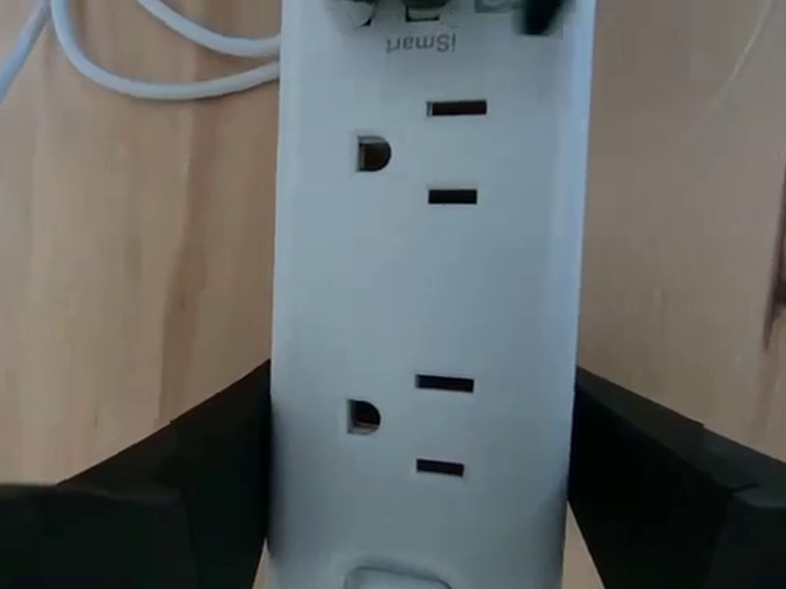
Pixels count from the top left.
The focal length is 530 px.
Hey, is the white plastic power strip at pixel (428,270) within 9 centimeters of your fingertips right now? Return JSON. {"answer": true}
